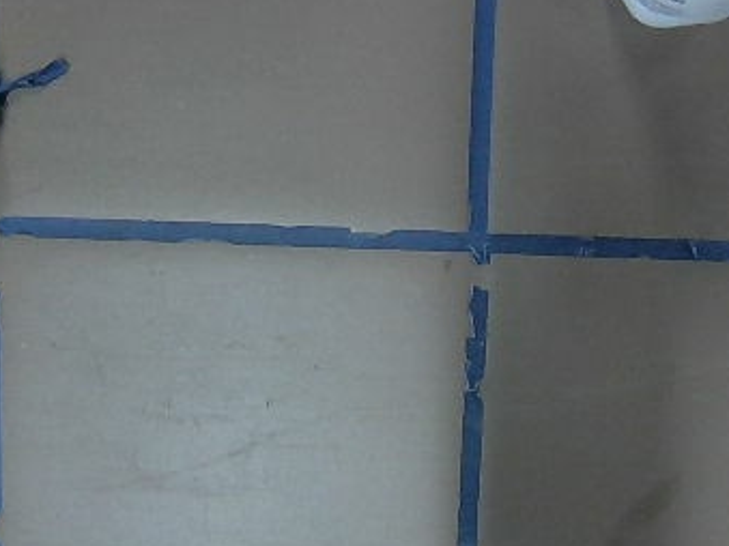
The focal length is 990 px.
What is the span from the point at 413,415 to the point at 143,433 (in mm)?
136

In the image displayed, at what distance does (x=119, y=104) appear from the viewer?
1.609ft

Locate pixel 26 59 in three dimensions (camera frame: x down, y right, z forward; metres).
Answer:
(-0.102, -0.161, 0.492)

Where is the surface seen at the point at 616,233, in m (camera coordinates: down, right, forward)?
(-0.019, 0.123, 0.480)

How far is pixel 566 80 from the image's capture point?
18.72 inches

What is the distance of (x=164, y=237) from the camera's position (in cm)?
49.4

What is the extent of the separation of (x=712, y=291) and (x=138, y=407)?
29.0 cm

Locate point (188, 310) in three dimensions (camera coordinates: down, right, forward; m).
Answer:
(0.019, -0.087, 0.496)

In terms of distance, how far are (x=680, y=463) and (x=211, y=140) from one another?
0.281 meters

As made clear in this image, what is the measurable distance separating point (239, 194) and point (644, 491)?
0.249 metres

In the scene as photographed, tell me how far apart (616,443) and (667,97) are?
17.1 cm

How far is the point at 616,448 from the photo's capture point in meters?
0.488

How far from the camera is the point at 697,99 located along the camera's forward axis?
1.549 ft

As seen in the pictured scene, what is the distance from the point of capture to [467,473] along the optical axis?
49.4 centimetres

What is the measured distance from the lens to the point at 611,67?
47.4cm

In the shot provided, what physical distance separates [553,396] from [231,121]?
0.207m

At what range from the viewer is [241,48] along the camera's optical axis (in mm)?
484

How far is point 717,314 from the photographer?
480mm
